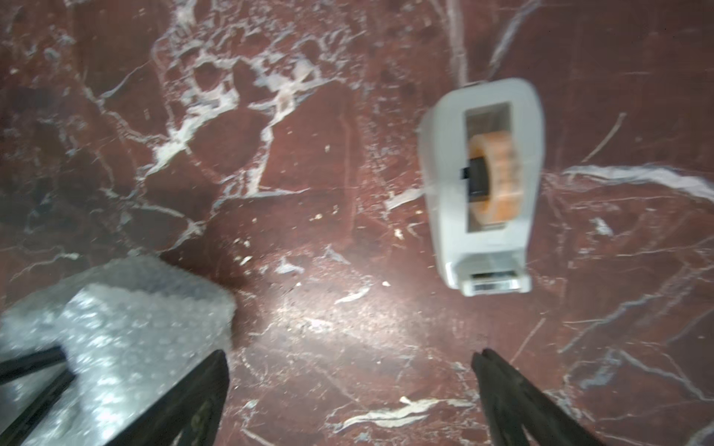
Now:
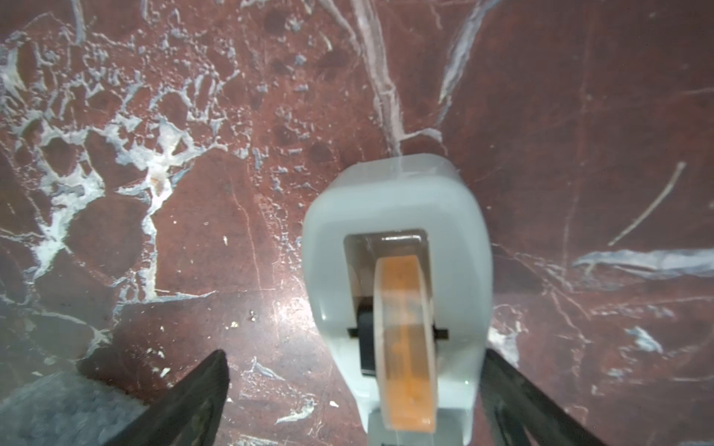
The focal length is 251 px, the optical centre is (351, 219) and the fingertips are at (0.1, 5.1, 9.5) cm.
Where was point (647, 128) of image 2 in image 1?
[605, 91]
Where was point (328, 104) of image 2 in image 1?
[421, 59]
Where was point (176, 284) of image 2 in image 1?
[277, 182]
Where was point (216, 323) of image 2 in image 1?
[303, 216]
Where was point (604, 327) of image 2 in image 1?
[578, 218]
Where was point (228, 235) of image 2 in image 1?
[330, 144]
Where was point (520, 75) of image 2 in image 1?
[539, 54]
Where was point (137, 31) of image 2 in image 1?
out of view
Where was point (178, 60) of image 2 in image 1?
[322, 19]
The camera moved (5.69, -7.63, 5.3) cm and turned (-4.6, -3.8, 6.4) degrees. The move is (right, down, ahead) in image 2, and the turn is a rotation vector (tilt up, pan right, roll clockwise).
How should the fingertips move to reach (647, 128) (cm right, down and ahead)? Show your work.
Same point in image 1: (605, 91)
Lens distortion: small, but non-square pixels can throw off triangulation
Depth ≈ 8.9 cm
Right of the camera ≈ 10.5 cm
Down from the camera ≈ -3.0 cm
Offset = (right, down, depth) - fingertips = (10.5, -3.0, 8.9) - (0.1, 5.1, 9.5) = (10.4, -8.1, -0.6) cm
Between the fingers? no
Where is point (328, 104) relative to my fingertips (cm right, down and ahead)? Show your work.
Same point in image 1: (421, 59)
Lens distortion: small
With the camera's turn undone = (421, 59) rotated by (4.6, 3.8, -6.4) degrees = (423, 17)
Shift in x = 423 - 328 = 95 px
Pixels from centre = 423 - 351 = 72 px
Depth = (focal length · move right - pixels from centre · move ahead) / shift = (251 · 5.69 - 72 · 5.3) / 95 = (1428.19 - 381.6) / 95 = 1046.59 / 95 = 11.0 cm
Right of the camera ≈ -1.0 cm
Down from the camera ≈ -4.8 cm
Offset = (right, down, depth) - fingertips = (-1.0, -4.8, 11.0) - (0.1, 5.1, 9.5) = (-1.1, -9.9, 1.5) cm
Between the fingers? no
